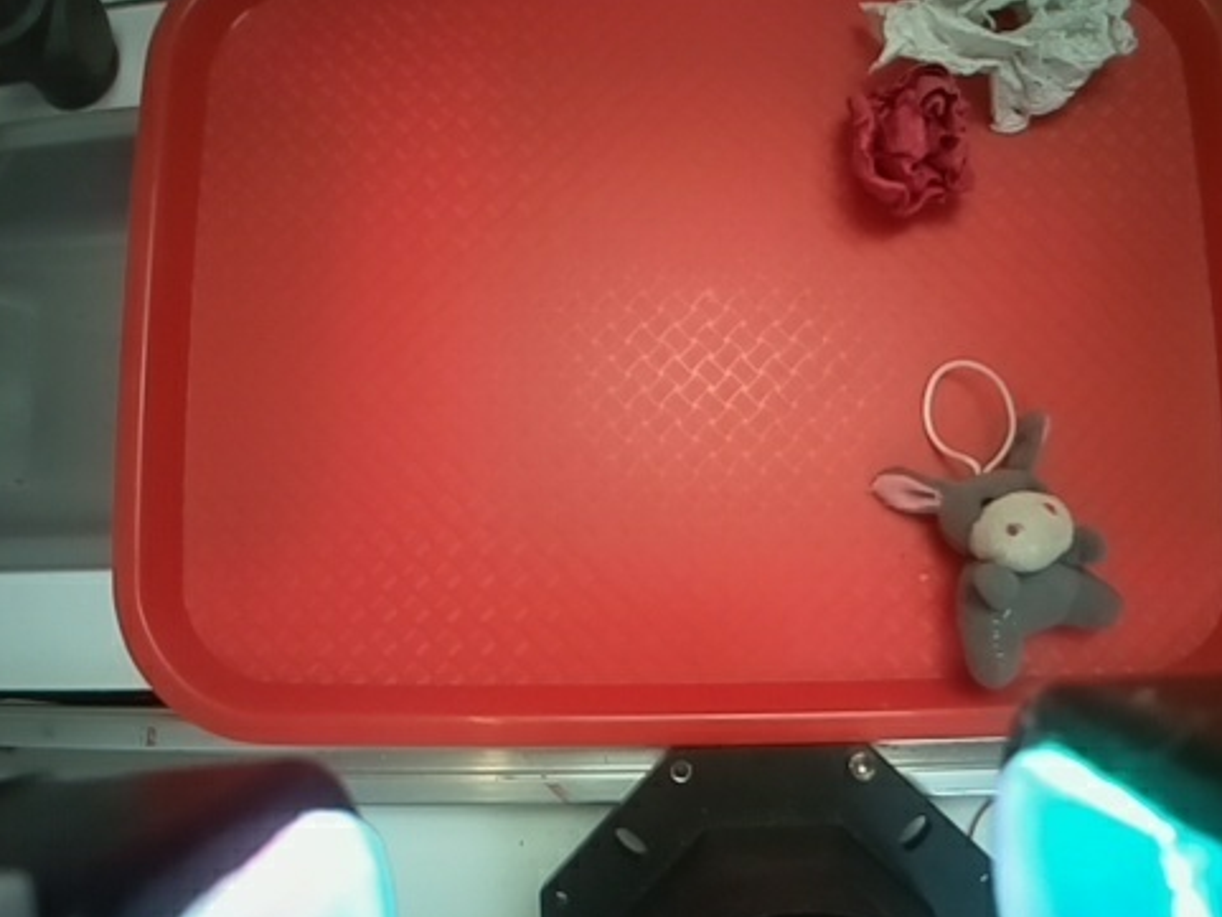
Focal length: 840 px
In this shot, the vertical image direction of the crumpled white cloth at x=1009, y=8 with respect to the red fabric ball is up.
The red fabric ball lies, in relation to the red tray at x=565, y=351, on the right side of it in the image.
If the red tray at x=565, y=351 were picked up and set down at the crumpled white cloth at x=1009, y=8, it would have traveled across the image to the right.
Vertical direction in the photo, the red tray at x=565, y=351 to the red fabric ball: up.
